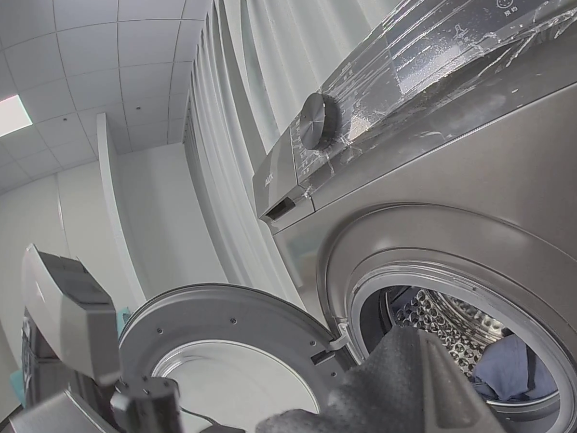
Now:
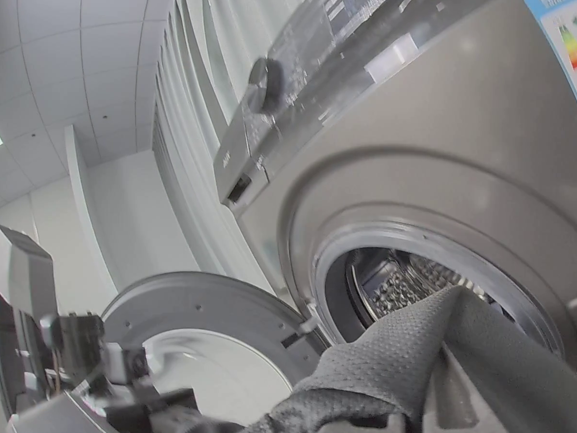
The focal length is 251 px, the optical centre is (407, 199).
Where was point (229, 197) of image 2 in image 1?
[268, 214]
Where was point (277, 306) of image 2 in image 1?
[310, 324]
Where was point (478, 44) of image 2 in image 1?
[552, 125]
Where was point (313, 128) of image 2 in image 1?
[370, 173]
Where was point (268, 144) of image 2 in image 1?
[319, 177]
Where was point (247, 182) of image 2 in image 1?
[290, 205]
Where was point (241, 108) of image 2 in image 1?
[289, 135]
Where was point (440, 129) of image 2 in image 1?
[503, 198]
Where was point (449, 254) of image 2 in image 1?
[492, 304]
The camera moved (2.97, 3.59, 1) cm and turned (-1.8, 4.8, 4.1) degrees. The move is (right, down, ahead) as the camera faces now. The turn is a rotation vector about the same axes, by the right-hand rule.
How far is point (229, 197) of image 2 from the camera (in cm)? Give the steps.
Match in image 1: (268, 214)
Lens distortion: too large to triangulate
Depth ≈ 37.7 cm
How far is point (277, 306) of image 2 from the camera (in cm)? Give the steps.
Match in image 1: (310, 324)
Lens distortion: too large to triangulate
Depth ≈ 34.7 cm
